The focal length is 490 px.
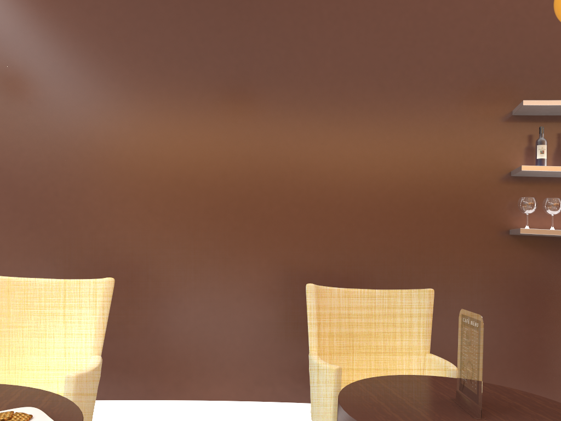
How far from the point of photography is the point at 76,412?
1453 millimetres

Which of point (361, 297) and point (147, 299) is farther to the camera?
point (147, 299)

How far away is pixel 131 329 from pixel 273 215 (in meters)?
1.26

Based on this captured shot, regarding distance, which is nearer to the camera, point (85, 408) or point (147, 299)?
point (85, 408)

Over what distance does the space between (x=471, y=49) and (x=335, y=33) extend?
1012 mm

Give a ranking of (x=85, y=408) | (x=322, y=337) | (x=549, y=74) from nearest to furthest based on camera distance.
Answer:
1. (x=85, y=408)
2. (x=322, y=337)
3. (x=549, y=74)

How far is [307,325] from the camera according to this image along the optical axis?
11.4 feet

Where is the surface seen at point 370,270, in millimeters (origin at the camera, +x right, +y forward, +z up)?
(650, 3527, -436)

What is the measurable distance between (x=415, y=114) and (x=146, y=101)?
196 cm

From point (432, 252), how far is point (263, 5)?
86.8 inches

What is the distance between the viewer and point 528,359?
3382mm

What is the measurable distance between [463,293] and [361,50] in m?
1.93

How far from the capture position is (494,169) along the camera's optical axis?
3.52 metres

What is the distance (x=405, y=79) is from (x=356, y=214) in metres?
1.07

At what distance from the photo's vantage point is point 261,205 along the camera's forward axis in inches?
138

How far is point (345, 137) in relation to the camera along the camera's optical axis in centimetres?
359

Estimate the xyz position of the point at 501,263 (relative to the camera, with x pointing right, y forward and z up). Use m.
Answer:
(1.57, 3.46, -0.38)

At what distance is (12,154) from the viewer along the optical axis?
10.6ft

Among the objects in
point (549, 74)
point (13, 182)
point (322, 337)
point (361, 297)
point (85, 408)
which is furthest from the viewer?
point (549, 74)

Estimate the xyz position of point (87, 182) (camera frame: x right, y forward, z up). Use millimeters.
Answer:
(-1323, 3329, 193)

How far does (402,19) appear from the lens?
3.66 meters

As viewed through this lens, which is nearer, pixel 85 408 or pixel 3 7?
pixel 85 408

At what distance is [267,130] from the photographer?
11.7 feet
